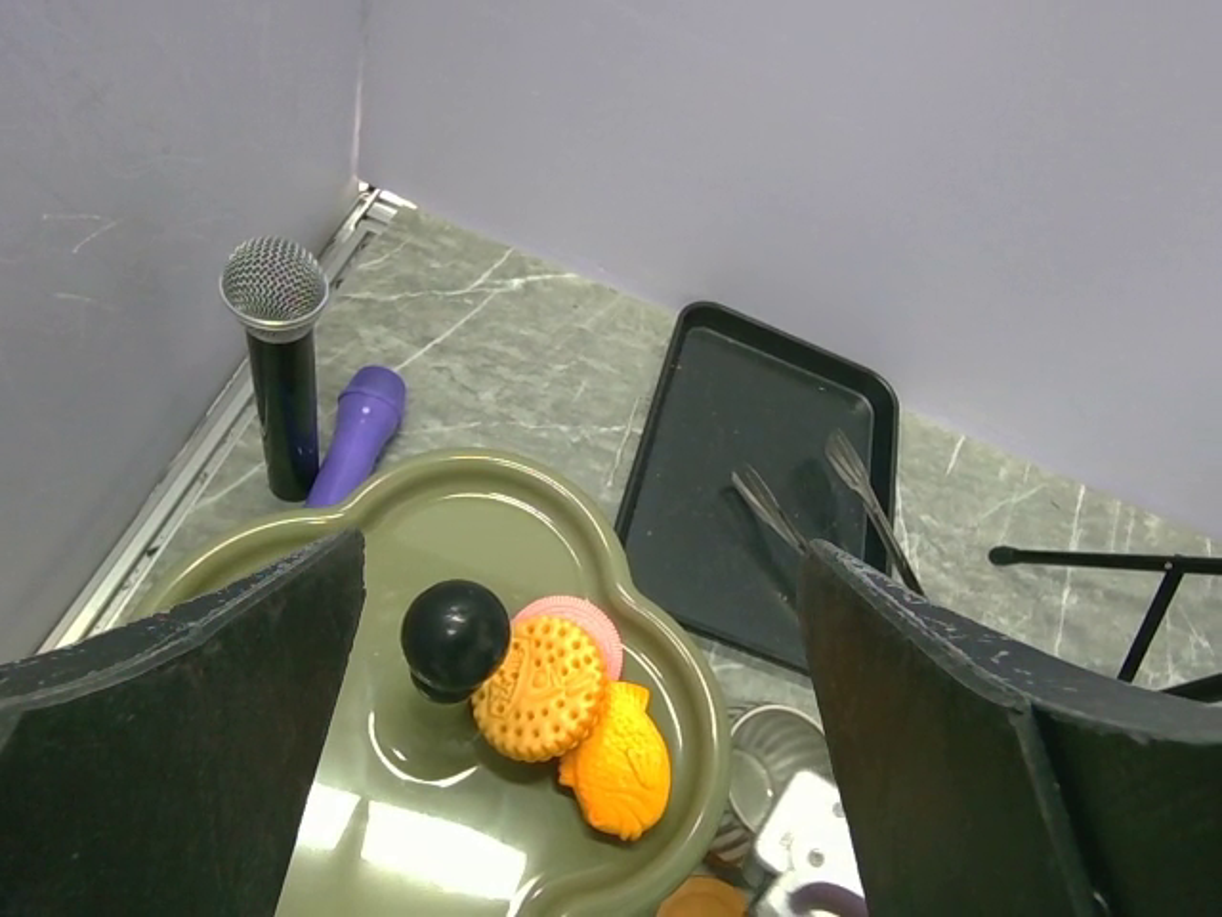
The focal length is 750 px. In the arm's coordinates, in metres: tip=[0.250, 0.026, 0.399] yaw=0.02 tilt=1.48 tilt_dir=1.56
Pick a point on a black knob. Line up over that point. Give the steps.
Black knob: at (455, 625)
Going straight down, the gripper lands at: (480, 713)
Error right in the picture ≈ -0.017 m
Error up in the picture ≈ 0.004 m
Picture right, in the arm's axes = (cos(yaw), sin(yaw)) = (cos(0.02), sin(0.02)) = (1.000, 0.020)
Picture up, in the arm's axes = (-sin(yaw), cos(yaw)) = (-0.020, 1.000)
Move = error right × picture right + error up × picture up = -0.017 × (1.000, 0.020) + 0.004 × (-0.020, 1.000) = (-0.017, 0.004) m
New position = tip + move = (0.250, 0.026) + (-0.017, 0.004) = (0.233, 0.030) m
Length of the move = √((-0.017)² + 0.004²) = 0.017 m
Lined up before moving (within 0.02 m)? 0.017 < 0.02, so yes
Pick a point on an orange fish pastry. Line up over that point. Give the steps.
Orange fish pastry: at (617, 772)
Going straight down, the gripper lands at: (480, 713)
Error right in the picture ≈ 0.046 m
Error up in the picture ≈ -0.016 m
Picture right, in the arm's axes = (cos(yaw), sin(yaw)) = (cos(0.02), sin(0.02)) = (1.000, 0.020)
Picture up, in the arm's axes = (-sin(yaw), cos(yaw)) = (-0.020, 1.000)
Move = error right × picture right + error up × picture up = 0.046 × (1.000, 0.020) + (-0.016) × (-0.020, 1.000) = (0.046, -0.015) m
New position = tip + move = (0.250, 0.026) + (0.046, -0.015) = (0.296, 0.011) m
Length of the move = √(0.046² + (-0.015)²) = 0.048 m
Lined up before moving (within 0.02 m)? 0.048 ≥ 0.02, so no
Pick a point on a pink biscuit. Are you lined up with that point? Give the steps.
Pink biscuit: at (583, 612)
Going straight down, the gripper lands at: (480, 713)
Error right in the picture ≈ 0.035 m
Error up in the picture ≈ 0.042 m
Picture right, in the arm's axes = (cos(yaw), sin(yaw)) = (cos(0.02), sin(0.02)) = (1.000, 0.020)
Picture up, in the arm's axes = (-sin(yaw), cos(yaw)) = (-0.020, 1.000)
Move = error right × picture right + error up × picture up = 0.035 × (1.000, 0.020) + 0.042 × (-0.020, 1.000) = (0.034, 0.043) m
New position = tip + move = (0.250, 0.026) + (0.034, 0.043) = (0.284, 0.069) m
Length of the move = √(0.034² + 0.043²) = 0.055 m
Lined up (within 0.02 m)? 0.055 ≥ 0.02, so no
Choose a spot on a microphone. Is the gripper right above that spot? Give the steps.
Microphone: at (273, 285)
Going straight down, the gripper lands at: (480, 713)
Error right in the picture ≈ -0.121 m
Error up in the picture ≈ 0.215 m
Picture right, in the arm's axes = (cos(yaw), sin(yaw)) = (cos(0.02), sin(0.02)) = (1.000, 0.020)
Picture up, in the arm's axes = (-sin(yaw), cos(yaw)) = (-0.020, 1.000)
Move = error right × picture right + error up × picture up = -0.121 × (1.000, 0.020) + 0.215 × (-0.020, 1.000) = (-0.125, 0.213) m
New position = tip + move = (0.250, 0.026) + (-0.125, 0.213) = (0.125, 0.239) m
Length of the move = √((-0.125)² + 0.213²) = 0.247 m
Lined up (within 0.02 m)? 0.247 ≥ 0.02, so no
